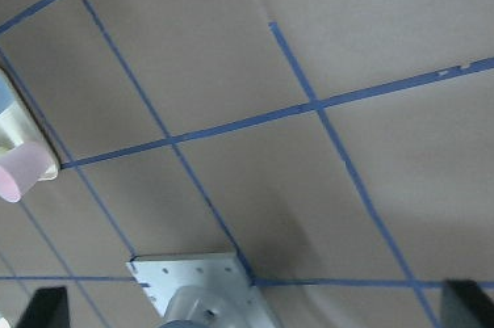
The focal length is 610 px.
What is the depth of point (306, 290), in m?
0.808
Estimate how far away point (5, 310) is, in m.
1.490
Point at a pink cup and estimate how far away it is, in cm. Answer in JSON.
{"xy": [12, 175], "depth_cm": 94.2}
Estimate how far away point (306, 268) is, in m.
0.790
